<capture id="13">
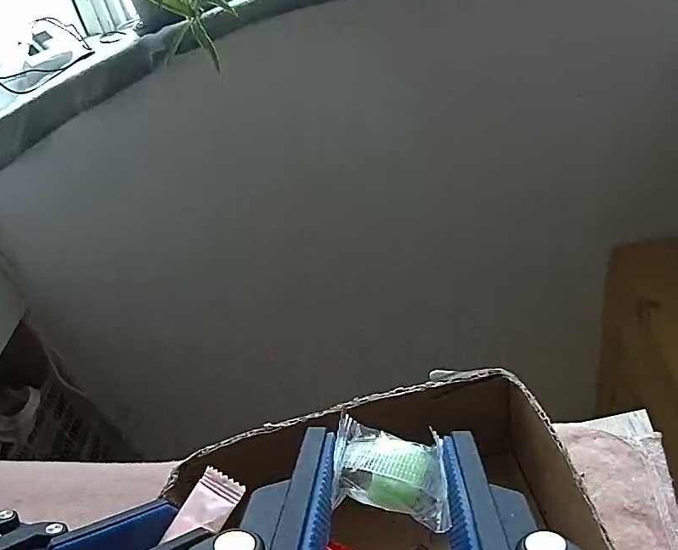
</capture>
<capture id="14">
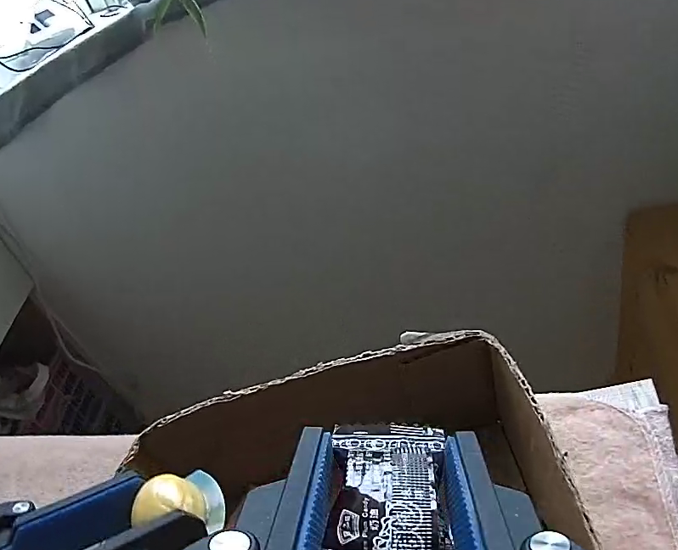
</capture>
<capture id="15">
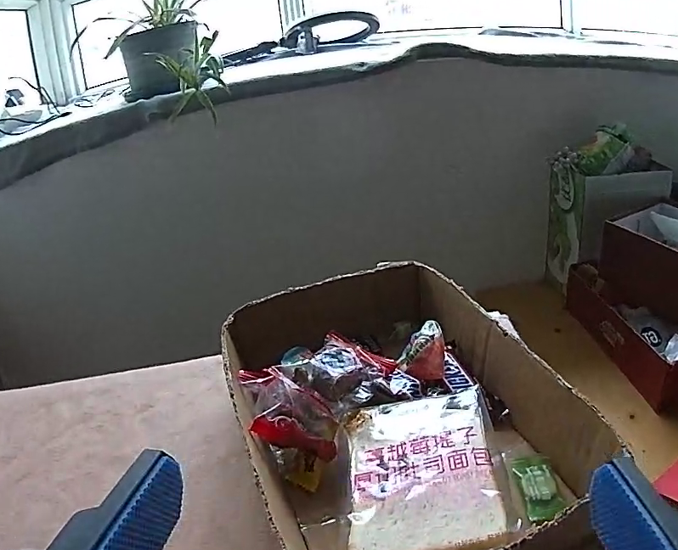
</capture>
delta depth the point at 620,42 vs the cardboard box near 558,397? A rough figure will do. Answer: 90 cm
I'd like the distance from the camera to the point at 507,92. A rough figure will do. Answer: 81 cm
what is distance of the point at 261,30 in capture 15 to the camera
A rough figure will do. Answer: 143 cm
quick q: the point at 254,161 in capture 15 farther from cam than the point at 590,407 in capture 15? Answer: Yep
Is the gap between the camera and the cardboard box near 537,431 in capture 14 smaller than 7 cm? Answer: Nope
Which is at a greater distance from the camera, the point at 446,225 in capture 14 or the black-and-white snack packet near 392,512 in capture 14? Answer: The point at 446,225 in capture 14
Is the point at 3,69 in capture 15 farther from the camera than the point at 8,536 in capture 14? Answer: Yep
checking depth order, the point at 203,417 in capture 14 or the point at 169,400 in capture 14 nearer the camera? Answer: The point at 203,417 in capture 14
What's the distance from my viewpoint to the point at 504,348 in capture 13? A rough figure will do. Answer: 82 cm
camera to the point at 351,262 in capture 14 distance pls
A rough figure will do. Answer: 75 cm
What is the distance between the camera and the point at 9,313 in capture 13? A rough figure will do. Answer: 80 cm
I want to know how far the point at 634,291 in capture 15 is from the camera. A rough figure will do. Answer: 72 cm
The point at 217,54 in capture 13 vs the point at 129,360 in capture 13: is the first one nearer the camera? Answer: Yep
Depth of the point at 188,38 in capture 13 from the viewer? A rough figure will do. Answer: 55 cm
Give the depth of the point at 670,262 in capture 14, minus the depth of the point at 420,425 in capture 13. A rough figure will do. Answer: 33 cm
